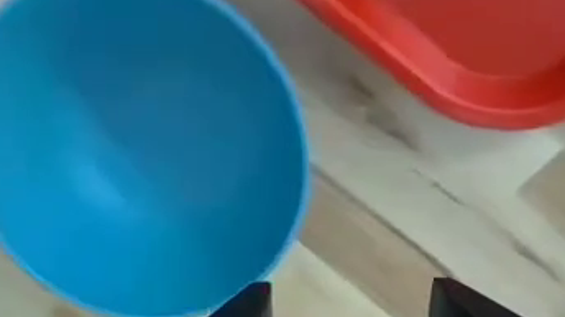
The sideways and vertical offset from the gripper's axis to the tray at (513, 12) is 0.088 meters to the right and 0.054 meters up.
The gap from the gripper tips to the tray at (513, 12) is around 0.198 meters.
